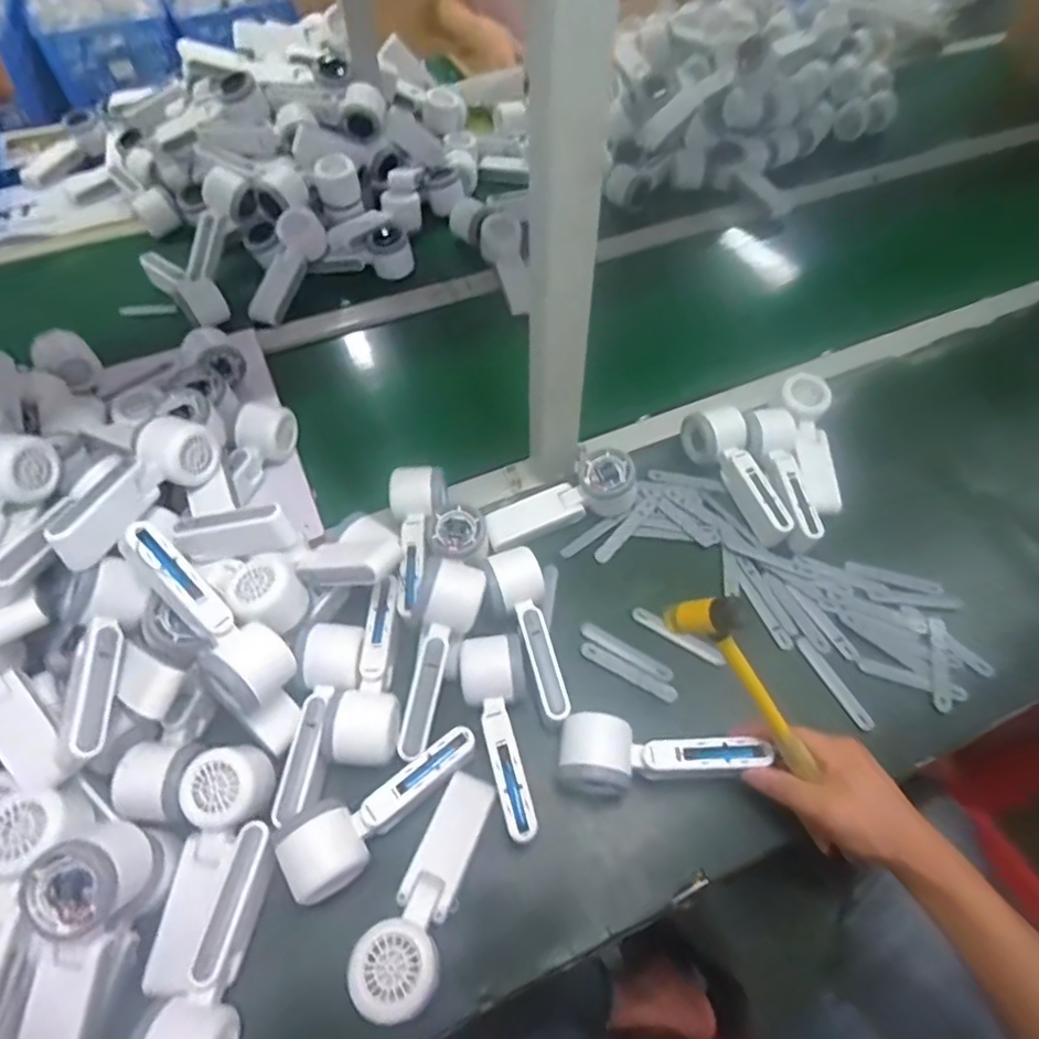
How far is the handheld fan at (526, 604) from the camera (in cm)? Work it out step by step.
Endpoints: (512, 547), (549, 724)
Physical size ~ 16.5 cm
Apparent size = sqrt((549 - 512)**2 + (724 - 547)**2) = 181 px
Focal length ~ 630 px
Distance from the camera = focal length * physical size / apparent size = 630 * 16.5 / 181 = 57.4 cm
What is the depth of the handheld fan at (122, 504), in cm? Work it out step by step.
Endpoints: (51, 548), (211, 431)
Physical size ~ 17.0 cm
Apparent size = sqrt((211 - 51)**2 + (548 - 431)**2) = 198 px
Distance from the camera = focal length * physical size / apparent size = 630 * 17.0 / 198 = 54.1 cm
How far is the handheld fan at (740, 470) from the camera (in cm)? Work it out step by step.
Endpoints: (702, 410), (768, 547)
Physical size ~ 16.3 cm
Apparent size = sqrt((768 - 702)**2 + (547 - 410)**2) = 152 px
Distance from the camera = focal length * physical size / apparent size = 630 * 16.3 / 152 = 67.6 cm
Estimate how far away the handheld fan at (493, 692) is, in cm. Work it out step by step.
Endpoints: (489, 636), (514, 842)
Physical size ~ 17.4 cm
Apparent size = sqrt((514 - 489)**2 + (842 - 636)**2) = 208 px
Distance from the camera = focal length * physical size / apparent size = 630 * 17.4 / 208 = 52.7 cm
